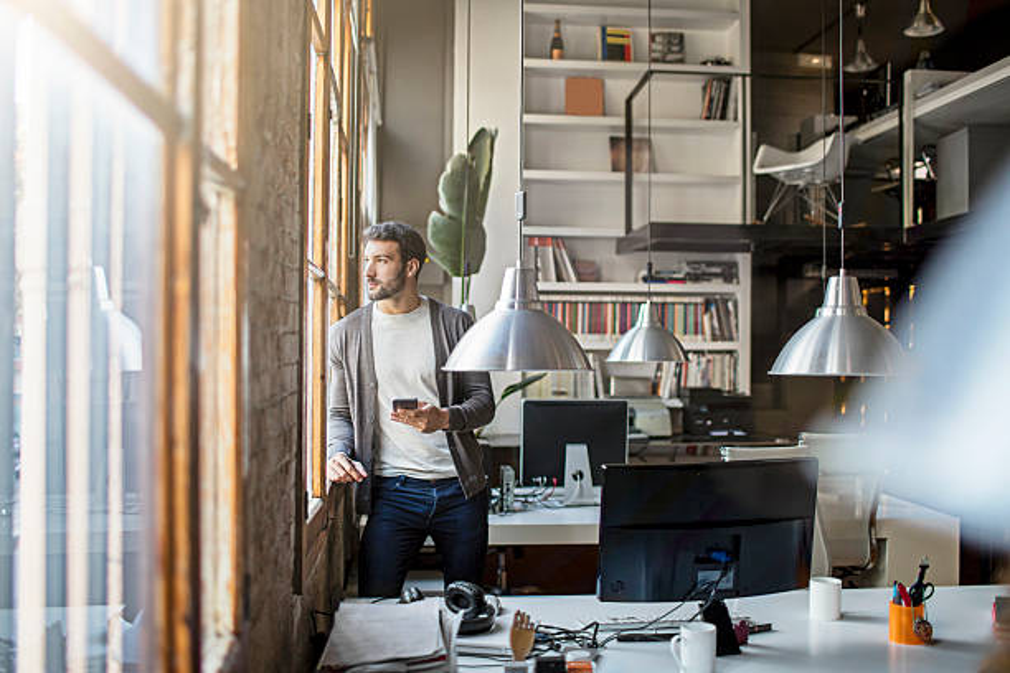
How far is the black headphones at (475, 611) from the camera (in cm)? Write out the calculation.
Endpoints: (446, 606), (500, 606)
Actual span ≈ 13.6 cm
Apparent span = 500 - 446 = 54 px
Focal length ≈ 840 px
Distance = focal length × actual span / apparent span = 840 × 13.6 / 54 = 211.6 cm
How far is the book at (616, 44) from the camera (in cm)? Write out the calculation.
Endpoints: (615, 27), (615, 61)
Actual span ≈ 24.1 cm
Apparent span = 61 - 27 = 34 px
Distance = focal length × actual span / apparent span = 840 × 24.1 / 34 = 595.4 cm
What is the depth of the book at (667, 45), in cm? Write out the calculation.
Endpoints: (650, 47), (685, 47)
Actual span ≈ 24.9 cm
Apparent span = 685 - 650 = 35 px
Distance = focal length × actual span / apparent span = 840 × 24.9 / 35 = 597.6 cm
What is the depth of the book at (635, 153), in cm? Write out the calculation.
Endpoints: (609, 154), (650, 154)
Actual span ≈ 28.6 cm
Apparent span = 650 - 609 = 41 px
Distance = focal length × actual span / apparent span = 840 × 28.6 / 41 = 586.0 cm
